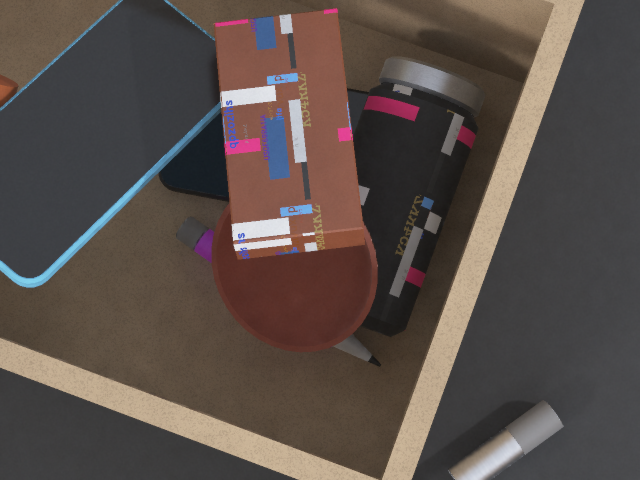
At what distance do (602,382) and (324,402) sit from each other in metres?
0.154

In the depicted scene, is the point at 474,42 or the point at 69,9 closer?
the point at 474,42

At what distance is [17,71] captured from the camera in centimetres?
97.4

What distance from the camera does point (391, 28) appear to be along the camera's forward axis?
3.125ft

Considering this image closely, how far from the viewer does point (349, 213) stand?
0.794m

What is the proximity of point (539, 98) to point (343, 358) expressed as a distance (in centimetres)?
22.1

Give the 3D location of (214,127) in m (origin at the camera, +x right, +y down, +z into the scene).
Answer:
(-0.059, -0.063, 0.958)

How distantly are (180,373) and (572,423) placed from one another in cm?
21.8

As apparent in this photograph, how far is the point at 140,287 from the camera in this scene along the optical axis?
956mm

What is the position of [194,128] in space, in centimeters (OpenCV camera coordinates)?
(-6.1, -5.4, 83.5)

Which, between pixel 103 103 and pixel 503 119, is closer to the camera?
pixel 103 103

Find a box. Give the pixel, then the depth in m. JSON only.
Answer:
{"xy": [287, 135], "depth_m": 0.811}

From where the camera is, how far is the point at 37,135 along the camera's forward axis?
0.824 meters

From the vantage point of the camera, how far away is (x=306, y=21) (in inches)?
32.78

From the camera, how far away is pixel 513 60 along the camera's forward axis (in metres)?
0.924

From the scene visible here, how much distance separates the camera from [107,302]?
955 mm

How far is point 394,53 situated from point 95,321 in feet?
0.740

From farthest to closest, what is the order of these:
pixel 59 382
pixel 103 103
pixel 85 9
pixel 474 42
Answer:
pixel 85 9 > pixel 474 42 > pixel 103 103 > pixel 59 382
